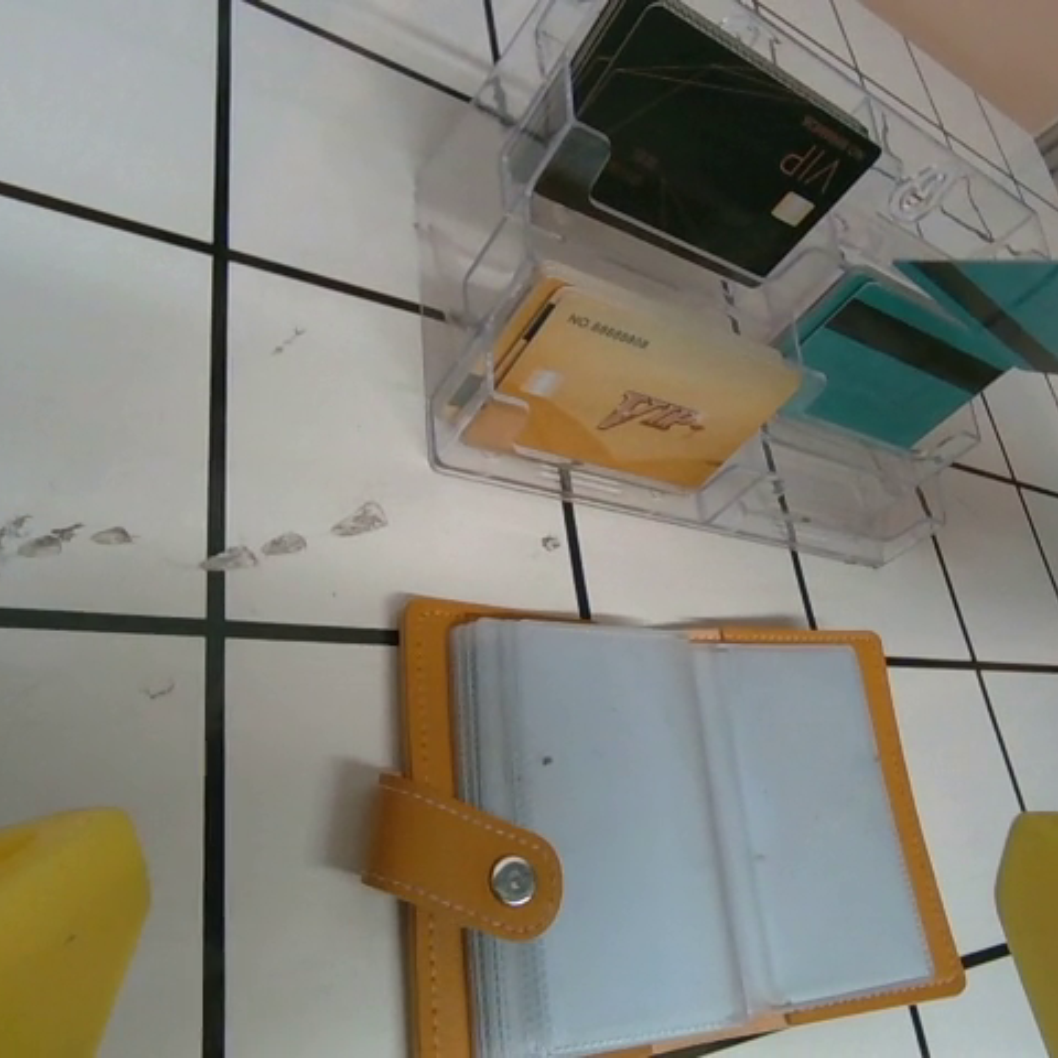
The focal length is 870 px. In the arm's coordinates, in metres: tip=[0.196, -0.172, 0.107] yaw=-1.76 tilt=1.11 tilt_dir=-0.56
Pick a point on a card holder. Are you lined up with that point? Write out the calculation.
Card holder: pixel (675, 838)
Where the gripper would land if lowered vertically: (258, 926)
Gap right in the image ≈ 0.095 m
Gap up in the image ≈ 0.025 m
Image right, in the arm's axes = (cos(yaw), sin(yaw)) = (cos(-1.76), sin(-1.76)) = (-0.188, -0.982)
Image up, in the arm's axes = (-sin(yaw), cos(yaw)) = (0.982, -0.188)
Move = gap right * image right + gap up * image up = 0.095 * (-0.188, -0.982) + 0.025 * (0.982, -0.188) = (0.007, -0.098) m
Target = tip + move = (0.196, -0.172) + (0.007, -0.098) = (0.203, -0.270) m
Length of the move = sqrt(0.007^2 + (-0.098)^2) = 0.098 m
Lined up (within 0.02 m)? 0.098 >= 0.02, so no
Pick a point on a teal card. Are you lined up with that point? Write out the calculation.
Teal card: pixel (1017, 309)
Where the gripper would land if lowered vertically: (258, 926)
Gap right in the image ≈ 0.165 m
Gap up in the image ≈ 0.173 m
Image right, in the arm's axes = (cos(yaw), sin(yaw)) = (cos(-1.76), sin(-1.76)) = (-0.188, -0.982)
Image up, in the arm's axes = (-sin(yaw), cos(yaw)) = (0.982, -0.188)
Move = gap right * image right + gap up * image up = 0.165 * (-0.188, -0.982) + 0.173 * (0.982, -0.188) = (0.139, -0.195) m
Target = tip + move = (0.196, -0.172) + (0.139, -0.195) = (0.335, -0.367) m
Length of the move = sqrt(0.139^2 + (-0.195)^2) = 0.239 m
Lined up (within 0.02 m)? 0.239 >= 0.02, so no
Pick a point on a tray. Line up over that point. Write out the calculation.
Tray: pixel (466, 406)
Where the gripper would land if lowered vertically: (258, 926)
Gap right in the image ≈ 0.025 m
Gap up in the image ≈ 0.123 m
Image right, in the arm's axes = (cos(yaw), sin(yaw)) = (cos(-1.76), sin(-1.76)) = (-0.188, -0.982)
Image up, in the arm's axes = (-sin(yaw), cos(yaw)) = (0.982, -0.188)
Move = gap right * image right + gap up * image up = 0.025 * (-0.188, -0.982) + 0.123 * (0.982, -0.188) = (0.116, -0.048) m
Target = tip + move = (0.196, -0.172) + (0.116, -0.048) = (0.312, -0.220) m
Length of the move = sqrt(0.116^2 + (-0.048)^2) = 0.126 m
Lined up before the move (within 0.02 m)? 0.126 >= 0.02, so no
